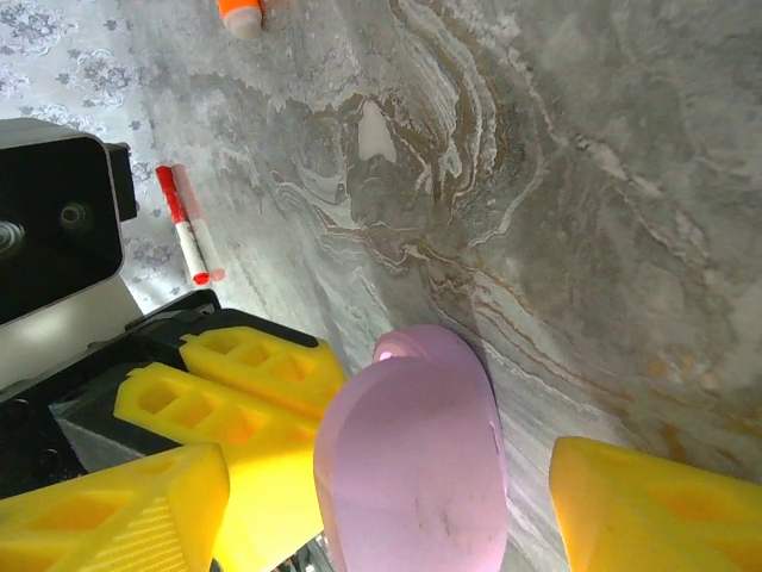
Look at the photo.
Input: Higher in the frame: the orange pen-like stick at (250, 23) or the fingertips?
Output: In the frame, the orange pen-like stick at (250, 23) appears higher than the fingertips.
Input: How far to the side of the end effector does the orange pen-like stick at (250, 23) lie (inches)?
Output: My estimate is 2.1 in left.
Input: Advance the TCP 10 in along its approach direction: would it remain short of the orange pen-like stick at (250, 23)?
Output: no
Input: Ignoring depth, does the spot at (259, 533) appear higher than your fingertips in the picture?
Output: No.
